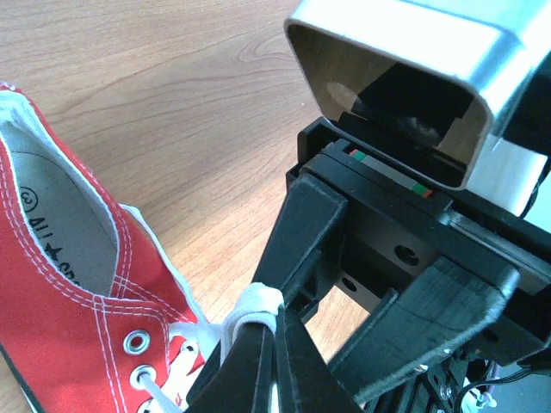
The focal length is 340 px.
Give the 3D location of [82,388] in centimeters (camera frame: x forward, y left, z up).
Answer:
(12.7, 7.2, -6.9)

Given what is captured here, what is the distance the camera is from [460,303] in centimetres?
8.3

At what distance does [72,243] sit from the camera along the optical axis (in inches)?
6.52

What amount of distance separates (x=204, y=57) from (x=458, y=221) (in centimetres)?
25.1

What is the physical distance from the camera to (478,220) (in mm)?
97

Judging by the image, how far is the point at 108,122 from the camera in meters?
0.213

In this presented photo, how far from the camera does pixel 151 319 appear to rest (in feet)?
0.466

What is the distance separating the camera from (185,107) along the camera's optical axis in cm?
25.5

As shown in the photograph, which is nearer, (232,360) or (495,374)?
(232,360)

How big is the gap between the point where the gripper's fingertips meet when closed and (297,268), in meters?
0.019

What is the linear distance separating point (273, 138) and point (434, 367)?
29.6 centimetres

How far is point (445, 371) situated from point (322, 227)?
36.1cm

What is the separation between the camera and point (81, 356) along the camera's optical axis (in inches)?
4.91

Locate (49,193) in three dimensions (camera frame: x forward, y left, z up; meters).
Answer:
(0.163, 0.109, 0.007)

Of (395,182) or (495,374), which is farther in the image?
(495,374)

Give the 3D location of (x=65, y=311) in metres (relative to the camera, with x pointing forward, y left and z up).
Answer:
(0.122, 0.076, -0.038)

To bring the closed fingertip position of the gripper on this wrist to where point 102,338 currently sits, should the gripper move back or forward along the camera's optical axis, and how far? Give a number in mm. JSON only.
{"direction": "forward", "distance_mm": 30}

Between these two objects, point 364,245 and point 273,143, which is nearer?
point 364,245

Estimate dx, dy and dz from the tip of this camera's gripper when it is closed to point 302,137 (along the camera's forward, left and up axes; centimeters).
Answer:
(3.2, -1.1, 6.1)

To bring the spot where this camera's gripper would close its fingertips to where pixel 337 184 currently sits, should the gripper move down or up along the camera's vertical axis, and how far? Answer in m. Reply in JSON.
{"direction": "up", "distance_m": 0.042}

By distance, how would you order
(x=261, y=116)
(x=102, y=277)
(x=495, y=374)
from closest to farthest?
1. (x=102, y=277)
2. (x=261, y=116)
3. (x=495, y=374)

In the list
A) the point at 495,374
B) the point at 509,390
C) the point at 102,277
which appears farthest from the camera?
the point at 509,390

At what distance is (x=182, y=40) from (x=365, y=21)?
250 millimetres

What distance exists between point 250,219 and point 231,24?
0.189 meters

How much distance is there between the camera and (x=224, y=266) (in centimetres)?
24.0

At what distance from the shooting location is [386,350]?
0.087 m
